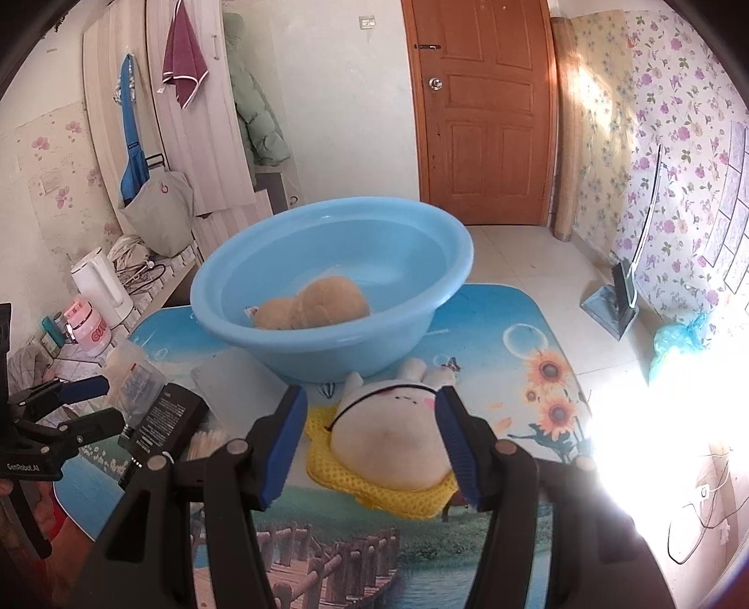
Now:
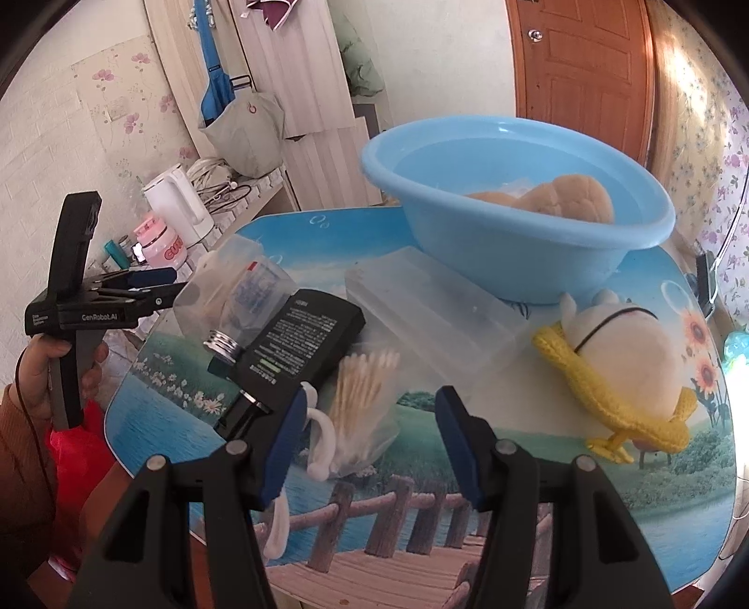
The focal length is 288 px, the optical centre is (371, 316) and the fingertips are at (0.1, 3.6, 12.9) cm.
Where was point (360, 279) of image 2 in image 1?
[197, 378]
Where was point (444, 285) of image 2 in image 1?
[256, 378]
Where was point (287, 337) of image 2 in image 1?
[157, 420]
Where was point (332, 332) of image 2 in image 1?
[182, 416]
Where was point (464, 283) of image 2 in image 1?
[267, 376]
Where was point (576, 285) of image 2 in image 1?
[369, 364]
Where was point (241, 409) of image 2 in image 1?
[132, 470]
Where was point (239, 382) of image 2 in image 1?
[131, 452]
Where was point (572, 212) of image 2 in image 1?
[311, 319]
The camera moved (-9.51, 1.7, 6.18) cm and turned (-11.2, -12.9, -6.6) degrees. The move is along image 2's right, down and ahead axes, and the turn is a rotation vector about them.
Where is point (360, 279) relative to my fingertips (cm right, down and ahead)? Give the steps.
Match in image 1: (197, 378)
Lens distortion: too large to triangulate
Depth ≈ 19.0 cm
Right of the camera = (x − centre x) × depth / focal length = (360 − 371) × 19.0 / 288 = -0.7 cm
Down from the camera = (y − centre y) × depth / focal length = (279 − 316) × 19.0 / 288 = -2.4 cm
From the fingertips = (right, down, depth) − fingertips = (-0.7, -2.4, 19.0) − (0.1, 3.6, 12.9) = (-0.8, -6.0, 6.1) cm
Between the fingers? no
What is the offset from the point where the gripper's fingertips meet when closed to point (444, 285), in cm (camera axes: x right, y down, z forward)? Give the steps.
Match in image 1: (256, 378)
Lens distortion: too large to triangulate
Depth ≈ 17.5 cm
Right of the camera ≈ 4.6 cm
Down from the camera ≈ -1.9 cm
From the fingertips = (right, down, depth) − fingertips = (4.6, -1.9, 17.5) − (0.1, 3.6, 12.9) = (4.5, -5.5, 4.6) cm
Between the fingers? no
